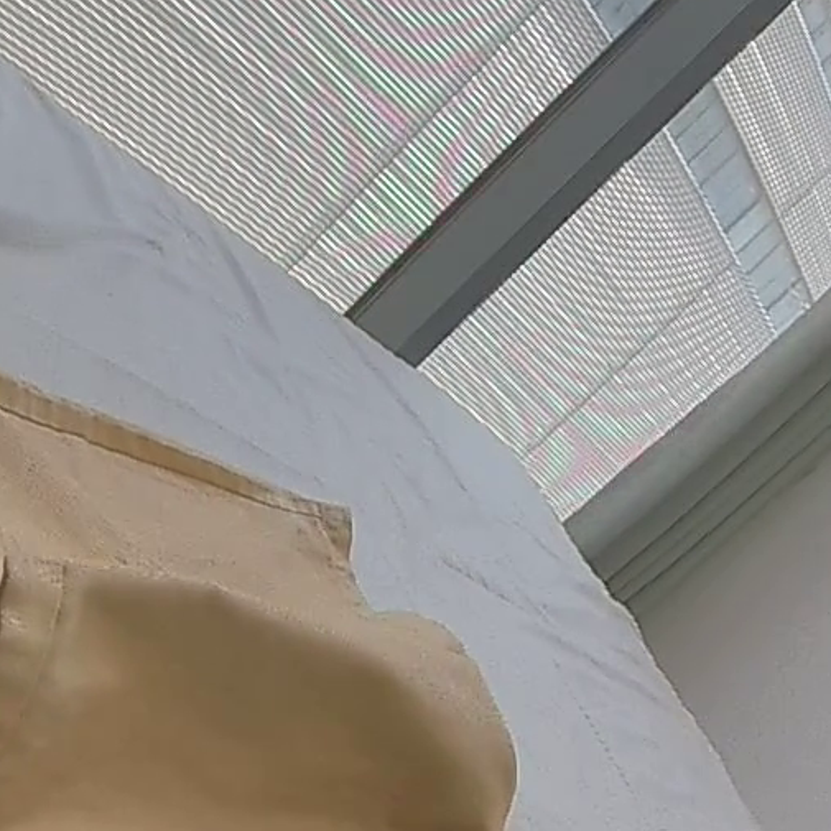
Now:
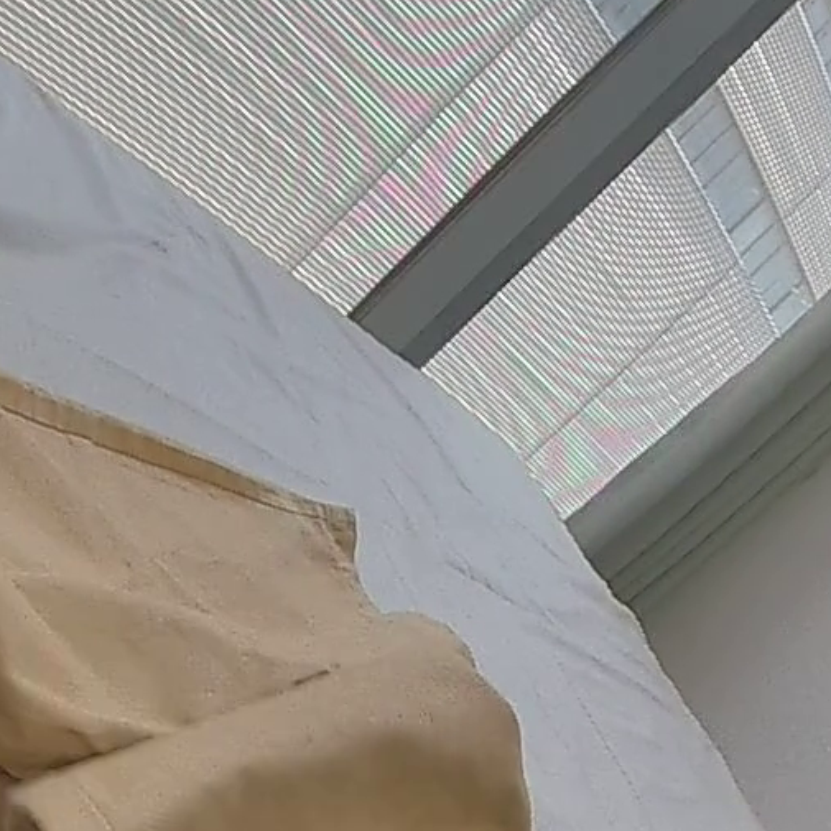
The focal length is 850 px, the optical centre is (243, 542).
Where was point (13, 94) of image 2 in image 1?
[9, 92]
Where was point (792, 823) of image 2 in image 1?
[788, 821]
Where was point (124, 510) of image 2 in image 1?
[118, 508]
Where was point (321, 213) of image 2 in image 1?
[316, 211]
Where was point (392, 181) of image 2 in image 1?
[388, 180]
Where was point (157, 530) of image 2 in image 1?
[151, 527]
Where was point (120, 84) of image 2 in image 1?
[116, 83]
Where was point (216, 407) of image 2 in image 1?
[211, 405]
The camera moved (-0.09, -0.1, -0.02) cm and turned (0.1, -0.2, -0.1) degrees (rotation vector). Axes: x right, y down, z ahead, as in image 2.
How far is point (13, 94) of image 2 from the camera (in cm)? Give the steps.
Match in image 1: (9, 92)
Lens distortion: too large to triangulate
Estimated depth ≈ 79.2 cm
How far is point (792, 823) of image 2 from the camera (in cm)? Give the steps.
Match in image 1: (788, 821)
Lens distortion: too large to triangulate
Estimated depth ≈ 158.3 cm
